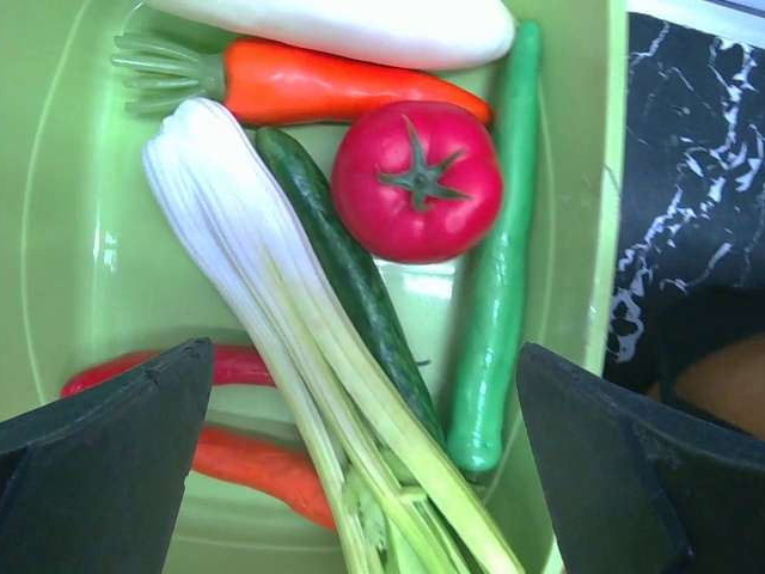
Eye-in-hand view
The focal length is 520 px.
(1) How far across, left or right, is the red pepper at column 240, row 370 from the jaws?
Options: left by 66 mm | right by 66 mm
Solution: left by 66 mm
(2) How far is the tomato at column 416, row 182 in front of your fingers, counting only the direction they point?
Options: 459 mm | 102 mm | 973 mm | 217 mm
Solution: 102 mm
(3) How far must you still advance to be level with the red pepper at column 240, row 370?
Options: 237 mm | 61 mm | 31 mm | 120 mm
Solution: 61 mm
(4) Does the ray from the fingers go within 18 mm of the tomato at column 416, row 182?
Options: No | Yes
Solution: No
